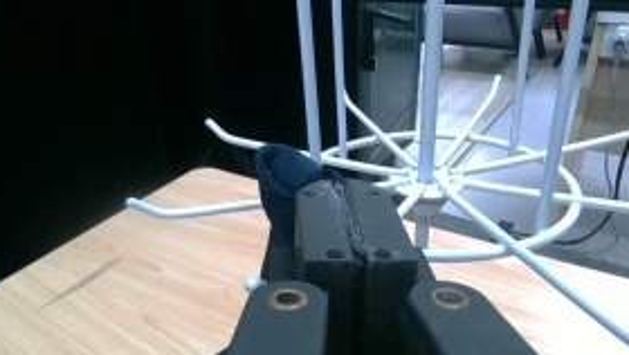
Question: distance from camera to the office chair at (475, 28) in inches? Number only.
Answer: 116.3

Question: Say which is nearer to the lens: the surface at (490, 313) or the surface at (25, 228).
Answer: surface at (490, 313)

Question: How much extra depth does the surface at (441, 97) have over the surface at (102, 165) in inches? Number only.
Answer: 62.8

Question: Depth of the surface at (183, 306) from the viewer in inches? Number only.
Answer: 16.4

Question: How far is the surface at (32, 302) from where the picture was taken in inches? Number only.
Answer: 16.9

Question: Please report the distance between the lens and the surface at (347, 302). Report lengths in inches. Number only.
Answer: 3.2

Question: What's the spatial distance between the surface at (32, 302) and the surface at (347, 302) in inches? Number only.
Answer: 17.6

